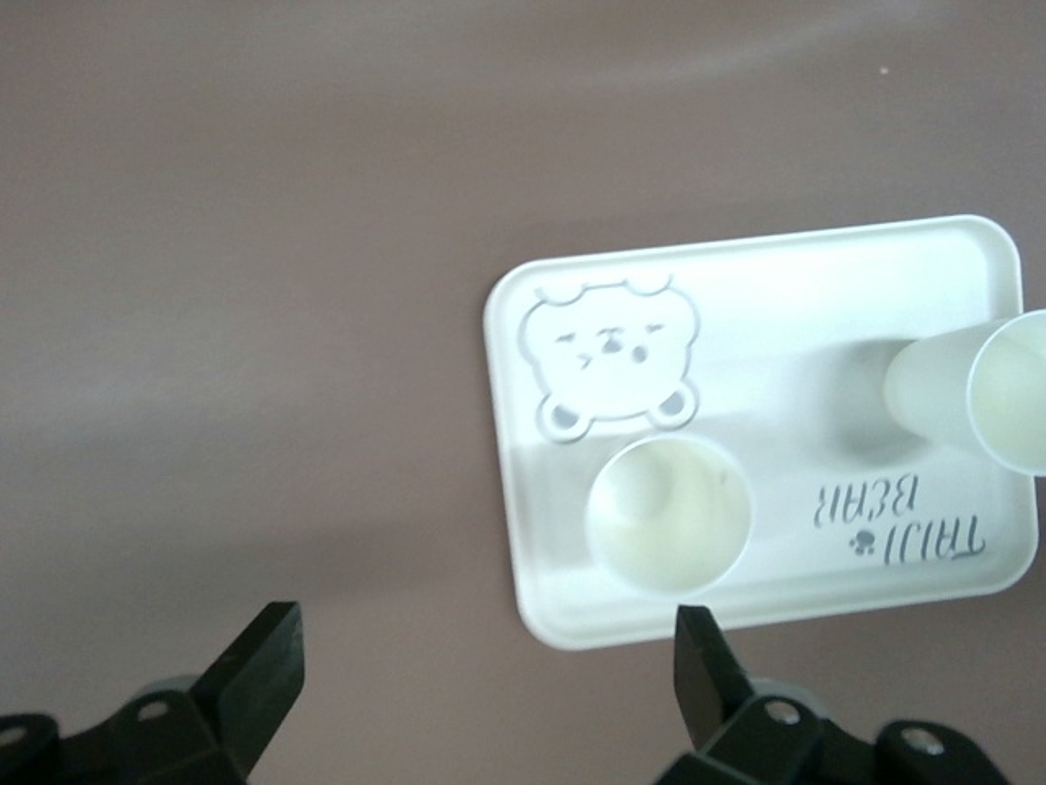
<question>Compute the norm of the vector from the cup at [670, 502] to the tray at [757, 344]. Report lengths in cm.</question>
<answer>About 10.5 cm.</answer>
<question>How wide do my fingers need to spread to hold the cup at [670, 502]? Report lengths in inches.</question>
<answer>About 3.6 in.</answer>
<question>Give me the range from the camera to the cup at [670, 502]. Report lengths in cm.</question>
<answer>About 37.0 cm.</answer>
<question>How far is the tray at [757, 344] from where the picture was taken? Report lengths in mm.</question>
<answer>About 367 mm.</answer>
